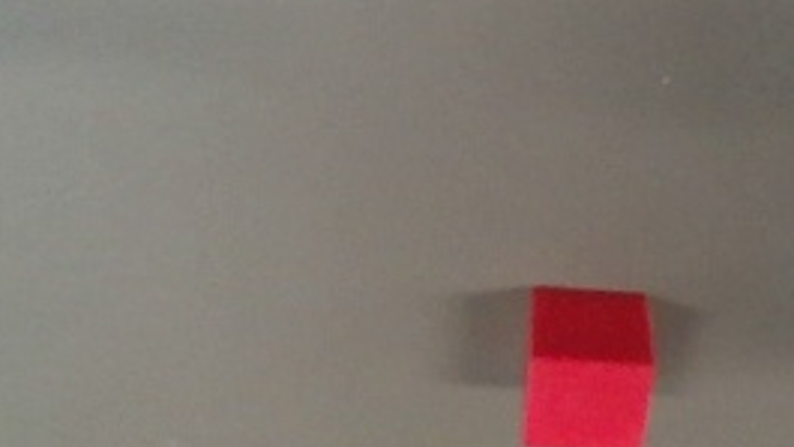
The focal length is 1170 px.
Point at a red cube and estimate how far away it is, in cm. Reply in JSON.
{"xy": [591, 343], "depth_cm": 33.6}
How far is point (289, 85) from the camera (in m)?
0.319
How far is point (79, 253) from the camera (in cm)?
34.5
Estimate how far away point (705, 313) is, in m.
0.358
